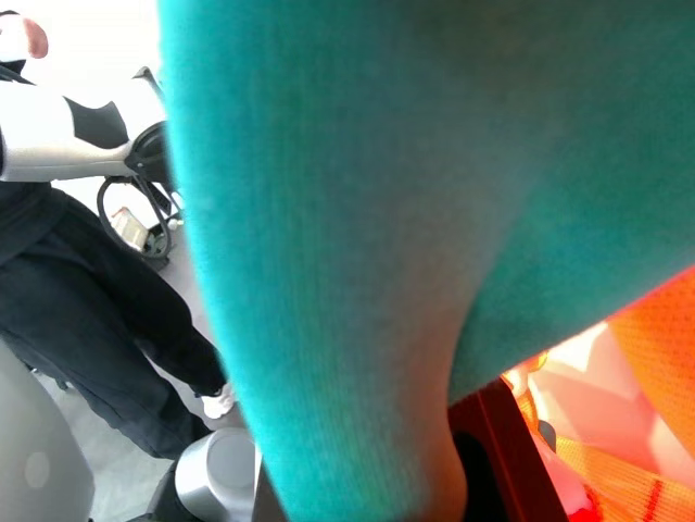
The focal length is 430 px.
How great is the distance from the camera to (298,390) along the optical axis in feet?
0.160

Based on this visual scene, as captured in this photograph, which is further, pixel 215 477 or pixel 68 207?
pixel 68 207

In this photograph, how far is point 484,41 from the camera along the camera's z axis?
0.144ft

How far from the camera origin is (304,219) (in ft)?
0.147

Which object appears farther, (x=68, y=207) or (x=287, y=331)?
(x=68, y=207)

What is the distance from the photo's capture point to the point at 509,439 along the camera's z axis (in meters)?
0.064

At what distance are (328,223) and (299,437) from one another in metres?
0.026

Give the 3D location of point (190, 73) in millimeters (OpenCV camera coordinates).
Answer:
(-14, -17, 40)

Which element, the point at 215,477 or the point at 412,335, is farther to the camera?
the point at 215,477

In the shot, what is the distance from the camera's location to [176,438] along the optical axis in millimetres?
878

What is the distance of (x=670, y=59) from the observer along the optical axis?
0.047m

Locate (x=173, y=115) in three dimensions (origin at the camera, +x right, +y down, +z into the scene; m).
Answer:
(-0.017, -0.014, 0.042)

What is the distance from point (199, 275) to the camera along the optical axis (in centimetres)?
4.7

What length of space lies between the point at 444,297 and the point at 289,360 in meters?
0.021

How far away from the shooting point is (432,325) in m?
0.053

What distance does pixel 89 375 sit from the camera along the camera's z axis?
0.796 meters

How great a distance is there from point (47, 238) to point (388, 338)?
0.874 metres

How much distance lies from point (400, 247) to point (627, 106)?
0.104 feet

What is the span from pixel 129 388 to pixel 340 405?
2.995ft

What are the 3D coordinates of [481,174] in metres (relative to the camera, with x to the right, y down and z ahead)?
(0.016, -0.010, 0.050)

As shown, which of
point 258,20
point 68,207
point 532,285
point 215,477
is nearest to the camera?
point 258,20

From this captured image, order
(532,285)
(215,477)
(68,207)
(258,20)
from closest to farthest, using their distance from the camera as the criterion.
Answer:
1. (258,20)
2. (532,285)
3. (215,477)
4. (68,207)

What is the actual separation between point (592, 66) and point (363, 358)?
4.1 cm
